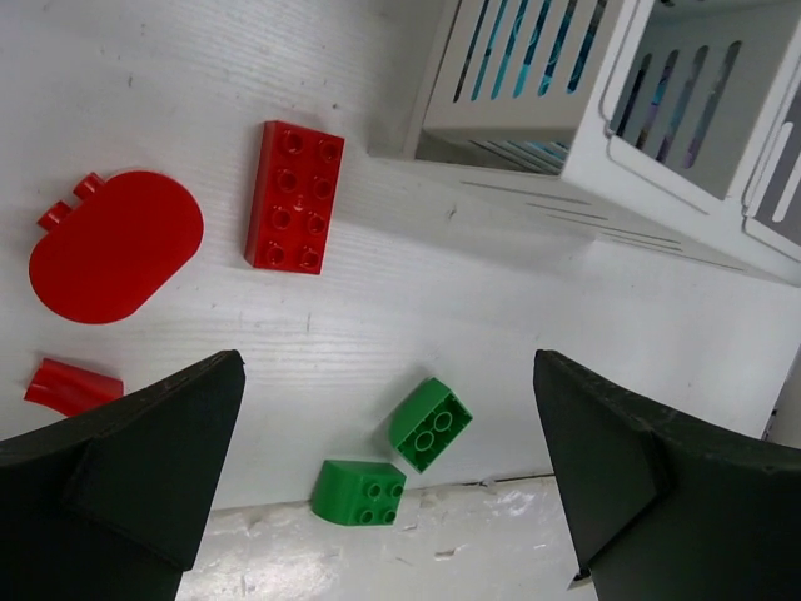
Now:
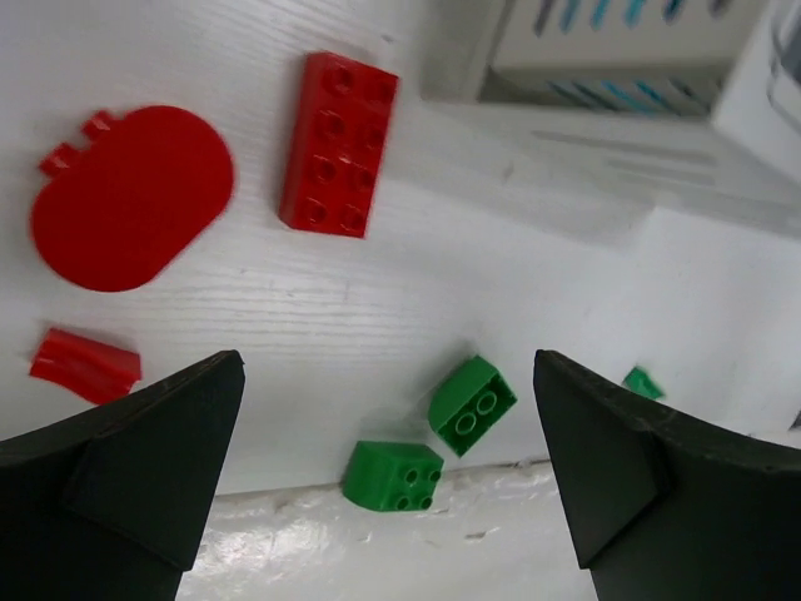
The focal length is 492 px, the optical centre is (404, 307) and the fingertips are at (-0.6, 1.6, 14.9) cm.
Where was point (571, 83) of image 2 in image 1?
[486, 141]
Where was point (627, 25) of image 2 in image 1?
[515, 98]
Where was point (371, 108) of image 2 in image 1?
[319, 165]
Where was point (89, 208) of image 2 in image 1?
[79, 255]
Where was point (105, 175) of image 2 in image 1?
[93, 228]
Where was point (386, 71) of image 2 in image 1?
[332, 135]
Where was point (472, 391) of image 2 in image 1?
[428, 410]
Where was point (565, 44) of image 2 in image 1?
[475, 111]
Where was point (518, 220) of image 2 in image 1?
[464, 256]
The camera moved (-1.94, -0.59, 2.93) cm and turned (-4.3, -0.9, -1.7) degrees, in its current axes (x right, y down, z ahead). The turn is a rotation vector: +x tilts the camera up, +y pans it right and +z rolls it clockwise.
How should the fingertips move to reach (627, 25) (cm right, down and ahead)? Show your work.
Same point in image 1: (515, 98)
Lens distortion: small
Without the rotation = (515, 98) rotated by (4.3, 0.9, 1.7) degrees = (534, 56)
Parallax in x = 534 - 627 = -93 px
Pixels from centre = 534 - 404 = 130 px
Depth = (focal length * move right - pixels from centre * move ahead) / parallax = (492 * (-1.94) - 130 * 2.93) / (-93) = (-954.48 - 380.9) / (-93) = -1335.38 / (-93) = 14.4 cm
Right of the camera ≈ 6.6 cm
Down from the camera ≈ -8.4 cm
From the fingertips = (right, down, depth) - fingertips = (6.6, -8.4, 14.4) - (-0.6, 1.6, 14.9) = (7.2, -10.0, -0.5) cm
Would closing now pinch that exact spot? no
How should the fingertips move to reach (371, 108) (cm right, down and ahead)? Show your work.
Same point in image 1: (319, 165)
Lens distortion: small
Without the rotation = (319, 165) rotated by (4.3, 0.9, 1.7) degrees = (330, 122)
Parallax in x = 330 - 371 = -41 px
Pixels from centre = 330 - 404 = -74 px
Depth = (focal length * move right - pixels from centre * move ahead) / parallax = (492 * (-1.94) - (-74) * 2.93) / (-41) = (-954.48 - (-216.82)) / (-41) = -737.66 / (-41) = 18.0 cm
Right of the camera = (x - centre x) * depth / focal length = (371 - 404) * 18.0 / 492 = -1.2 cm
Down from the camera = (y - centre y) * depth / focal length = (108 - 307) * 18.0 / 492 = -7.3 cm
From the fingertips = (right, down, depth) - fingertips = (-1.2, -7.3, 18.0) - (-0.6, 1.6, 14.9) = (-0.6, -8.9, 3.1) cm
Would closing now pinch that exact spot? no
